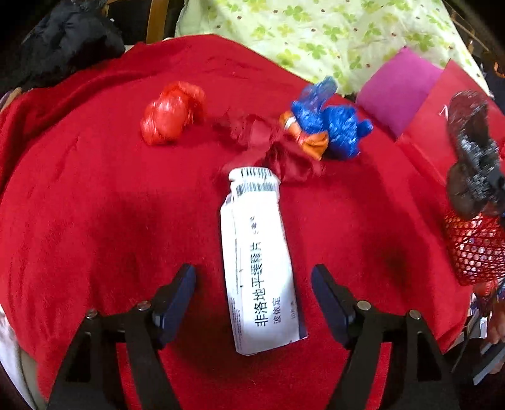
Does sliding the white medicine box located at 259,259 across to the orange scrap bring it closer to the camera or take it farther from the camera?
farther
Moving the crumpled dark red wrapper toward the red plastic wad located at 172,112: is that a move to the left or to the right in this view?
left
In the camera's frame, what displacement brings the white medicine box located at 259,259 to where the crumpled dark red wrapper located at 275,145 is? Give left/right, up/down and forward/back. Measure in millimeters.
17 millimetres to the right, then 91 millimetres up, then 62 millimetres forward
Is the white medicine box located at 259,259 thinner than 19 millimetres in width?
no
